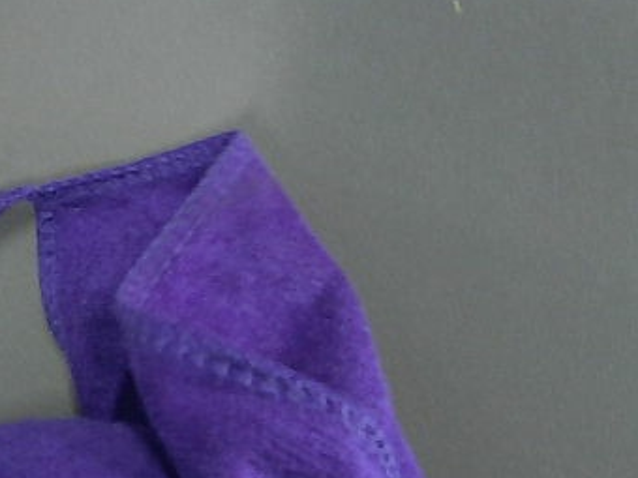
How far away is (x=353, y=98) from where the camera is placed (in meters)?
0.224

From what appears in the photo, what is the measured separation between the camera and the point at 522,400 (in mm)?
223

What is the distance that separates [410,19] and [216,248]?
0.077 meters

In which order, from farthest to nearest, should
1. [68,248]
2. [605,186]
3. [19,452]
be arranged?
[605,186]
[68,248]
[19,452]

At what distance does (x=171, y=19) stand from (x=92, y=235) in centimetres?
5.8

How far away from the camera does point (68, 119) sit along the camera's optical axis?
0.702ft

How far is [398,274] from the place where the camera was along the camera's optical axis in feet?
0.728

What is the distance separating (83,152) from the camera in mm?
214

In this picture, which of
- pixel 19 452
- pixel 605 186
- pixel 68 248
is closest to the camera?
pixel 19 452

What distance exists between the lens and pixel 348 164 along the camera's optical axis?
0.223 meters

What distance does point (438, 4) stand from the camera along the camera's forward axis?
0.229 meters

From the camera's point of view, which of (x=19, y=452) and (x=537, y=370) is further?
(x=537, y=370)

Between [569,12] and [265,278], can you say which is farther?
[569,12]

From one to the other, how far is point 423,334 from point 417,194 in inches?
1.40

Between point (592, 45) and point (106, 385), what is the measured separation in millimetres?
150

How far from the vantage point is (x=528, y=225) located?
0.746ft

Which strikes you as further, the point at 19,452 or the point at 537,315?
the point at 537,315

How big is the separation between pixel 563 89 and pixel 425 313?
0.068 m

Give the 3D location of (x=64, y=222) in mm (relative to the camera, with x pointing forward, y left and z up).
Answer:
(211, 63, 4)

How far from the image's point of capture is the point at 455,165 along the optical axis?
22.6 cm

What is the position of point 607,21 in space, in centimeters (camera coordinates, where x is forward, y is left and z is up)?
(23.4, -7.3, 5.6)

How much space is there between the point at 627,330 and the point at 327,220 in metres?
0.081

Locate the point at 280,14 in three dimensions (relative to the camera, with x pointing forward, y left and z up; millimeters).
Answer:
(223, 10, 57)
